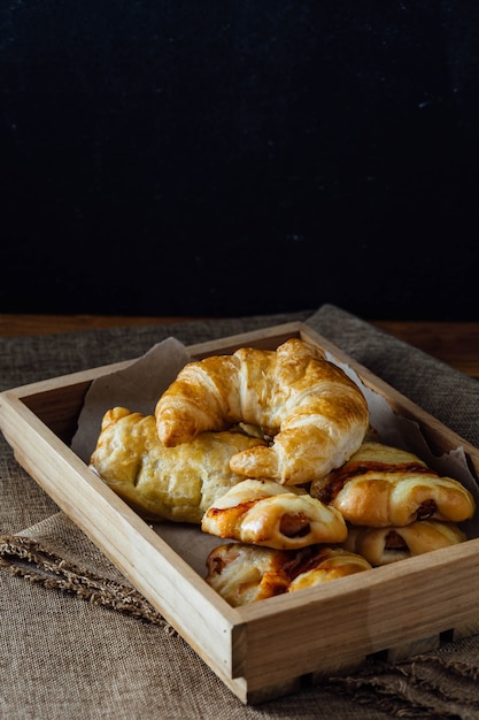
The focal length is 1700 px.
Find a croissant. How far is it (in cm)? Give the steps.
Location: (270, 405)
Edge pixels: (162, 396), (367, 423)
Span in the image = sqrt((367 - 162)**2 + (423 - 396)**2) = 207 px
True span ~ 12.5 cm
Depth = focal length * true span / span in the image = 1700 * 12.5 / 207 = 102.7 cm
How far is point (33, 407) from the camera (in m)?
1.115
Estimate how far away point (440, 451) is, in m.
1.055
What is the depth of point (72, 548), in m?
1.041
